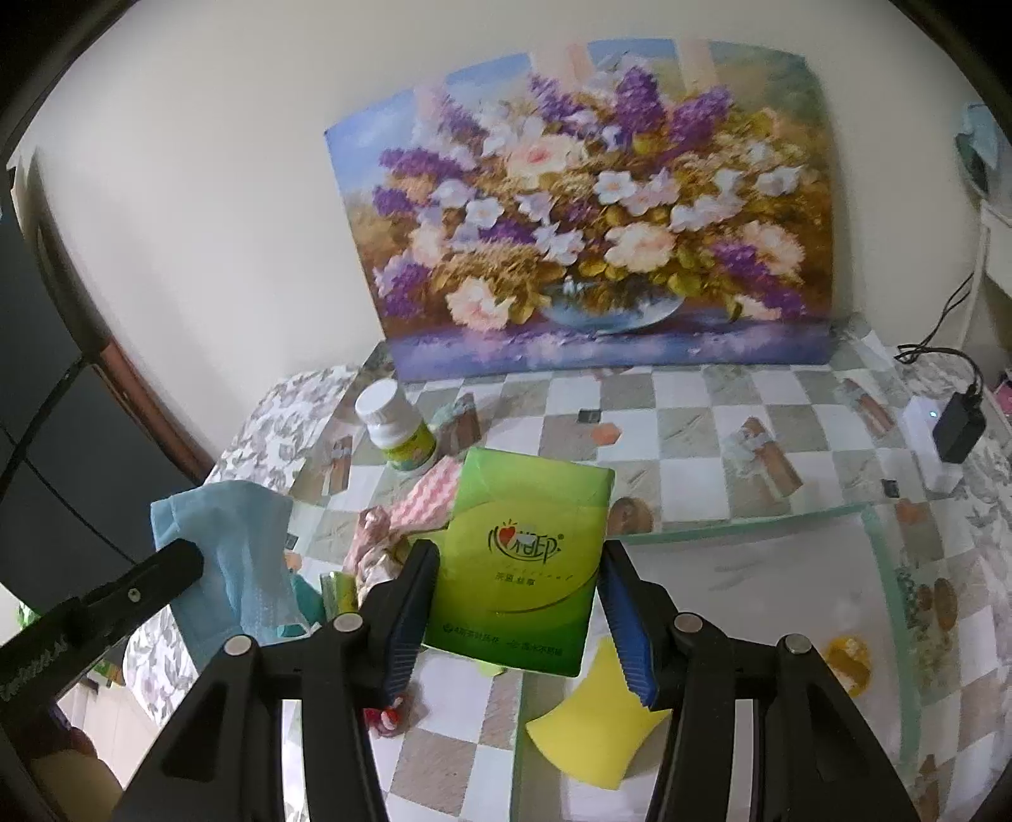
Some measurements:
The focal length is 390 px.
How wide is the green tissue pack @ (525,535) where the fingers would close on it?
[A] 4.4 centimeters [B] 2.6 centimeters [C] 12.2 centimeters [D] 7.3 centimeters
A
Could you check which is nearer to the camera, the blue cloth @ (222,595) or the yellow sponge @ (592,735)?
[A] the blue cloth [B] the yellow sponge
A
